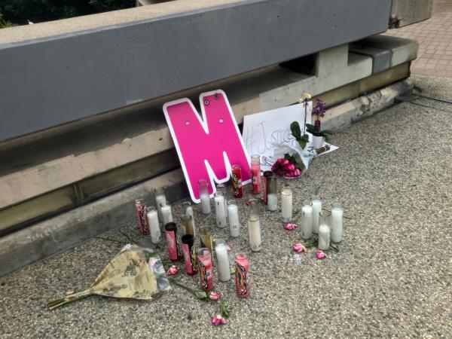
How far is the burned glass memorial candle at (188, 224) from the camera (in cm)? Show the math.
Edge pixels: (185, 214), (189, 234)
Real size: about 13.1 cm
Size in pixels = sqrt((189 - 185)^2 + (234 - 214)^2) = 20 px
Focal length: about 430 px
Distance from the camera = focal length * real size / size in pixels = 430 * 13.1 / 20 = 281.6 cm
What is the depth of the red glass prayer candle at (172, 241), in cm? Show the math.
Edge pixels: (170, 221), (174, 261)
Real size: about 25.3 cm
Size in pixels = sqrt((174 - 170)^2 + (261 - 221)^2) = 40 px
Distance from the camera = focal length * real size / size in pixels = 430 * 25.3 / 40 = 272.0 cm
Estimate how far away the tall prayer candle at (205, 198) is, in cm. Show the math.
Edge pixels: (202, 179), (206, 214)
Real size: about 26.6 cm
Size in pixels = sqrt((206 - 202)^2 + (214 - 179)^2) = 35 px
Distance from the camera = focal length * real size / size in pixels = 430 * 26.6 / 35 = 326.8 cm
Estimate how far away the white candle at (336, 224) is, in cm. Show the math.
Edge pixels: (337, 206), (336, 243)
Real size: about 23.9 cm
Size in pixels = sqrt((337 - 336)^2 + (243 - 206)^2) = 37 px
Distance from the camera = focal length * real size / size in pixels = 430 * 23.9 / 37 = 277.8 cm
